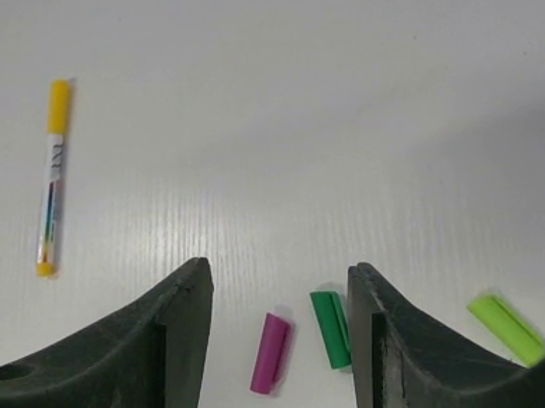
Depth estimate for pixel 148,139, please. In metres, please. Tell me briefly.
The estimated depth of pixel 148,139 from the camera is 0.372 metres.
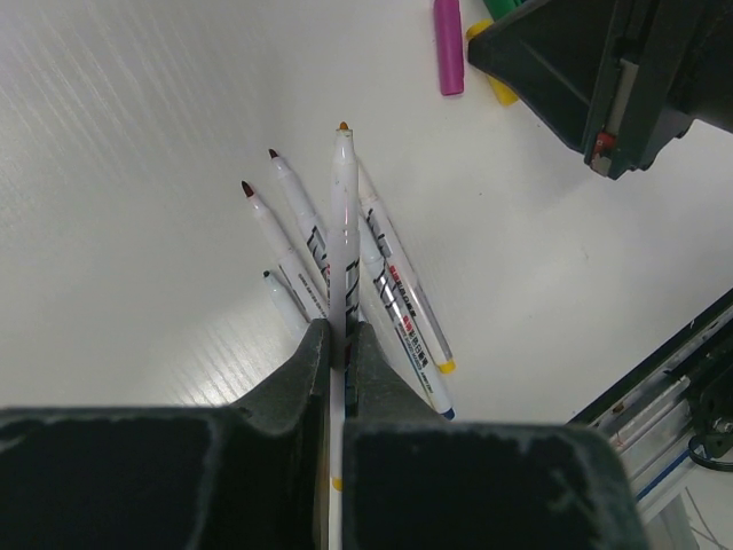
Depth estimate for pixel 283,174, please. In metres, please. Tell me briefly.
The estimated depth of pixel 283,174 from the camera is 0.193 metres.
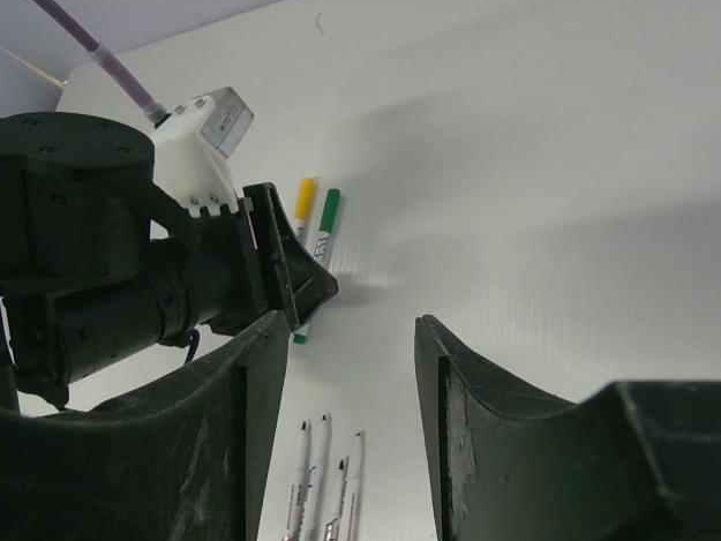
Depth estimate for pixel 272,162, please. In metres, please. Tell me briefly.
The estimated depth of pixel 272,162 from the camera is 0.468 metres.
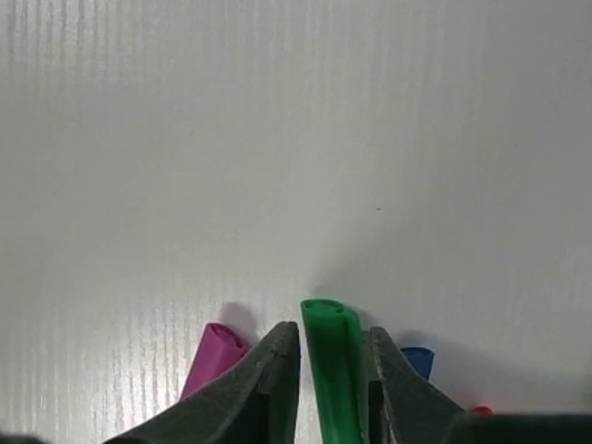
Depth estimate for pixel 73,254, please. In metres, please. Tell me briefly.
The estimated depth of pixel 73,254 from the camera is 0.170 metres.
